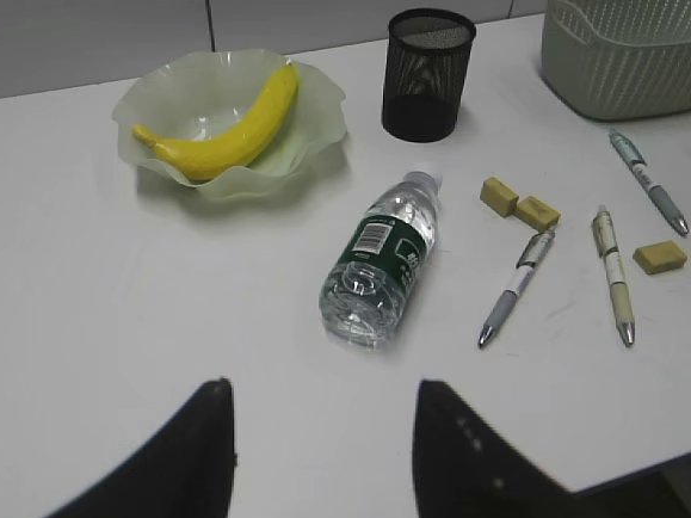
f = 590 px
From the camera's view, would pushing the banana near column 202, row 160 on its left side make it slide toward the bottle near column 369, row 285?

yes

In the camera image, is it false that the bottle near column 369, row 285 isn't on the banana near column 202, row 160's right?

yes

